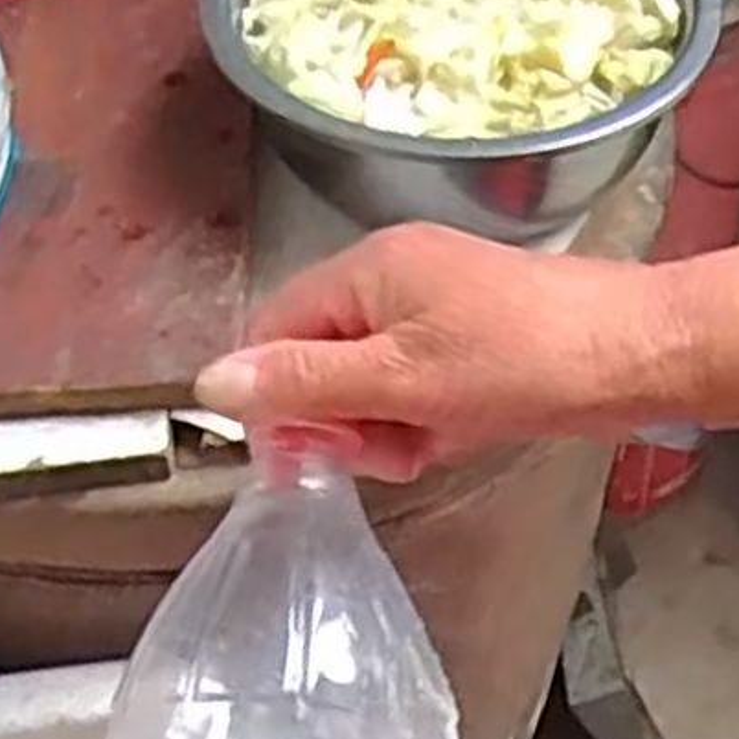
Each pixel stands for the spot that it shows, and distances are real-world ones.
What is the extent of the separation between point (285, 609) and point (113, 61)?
424 mm

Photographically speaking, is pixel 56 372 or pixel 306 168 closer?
pixel 56 372

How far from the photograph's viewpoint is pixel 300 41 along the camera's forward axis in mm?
609

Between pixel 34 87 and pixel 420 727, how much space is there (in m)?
0.426

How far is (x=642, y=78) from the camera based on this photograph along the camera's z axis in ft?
1.954

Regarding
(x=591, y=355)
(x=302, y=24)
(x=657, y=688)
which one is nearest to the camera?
(x=591, y=355)

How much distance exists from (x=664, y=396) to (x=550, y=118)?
0.830 feet

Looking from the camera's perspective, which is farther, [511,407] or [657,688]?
[657,688]

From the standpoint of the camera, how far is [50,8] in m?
0.717

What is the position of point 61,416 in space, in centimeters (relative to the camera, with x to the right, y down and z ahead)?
(-12.3, 1.9, 55.9)

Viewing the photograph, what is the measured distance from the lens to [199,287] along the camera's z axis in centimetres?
58.3

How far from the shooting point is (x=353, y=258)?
38.0 centimetres

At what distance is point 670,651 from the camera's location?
1364 mm

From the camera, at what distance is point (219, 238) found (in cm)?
60.3

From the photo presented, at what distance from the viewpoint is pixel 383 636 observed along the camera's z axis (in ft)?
1.168

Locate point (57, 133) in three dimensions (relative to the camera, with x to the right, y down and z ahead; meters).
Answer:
(-0.143, -0.109, 0.651)

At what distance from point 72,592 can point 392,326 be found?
31.4 centimetres

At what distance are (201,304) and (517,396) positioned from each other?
24.7 centimetres

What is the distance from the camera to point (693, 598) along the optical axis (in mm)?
1388

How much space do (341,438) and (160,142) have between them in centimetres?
30.4

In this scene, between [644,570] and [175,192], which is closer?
[175,192]

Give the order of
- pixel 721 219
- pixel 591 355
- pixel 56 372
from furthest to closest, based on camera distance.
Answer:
pixel 721 219
pixel 56 372
pixel 591 355

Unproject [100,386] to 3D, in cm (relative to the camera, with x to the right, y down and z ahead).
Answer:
(-10.6, 0.7, 55.1)
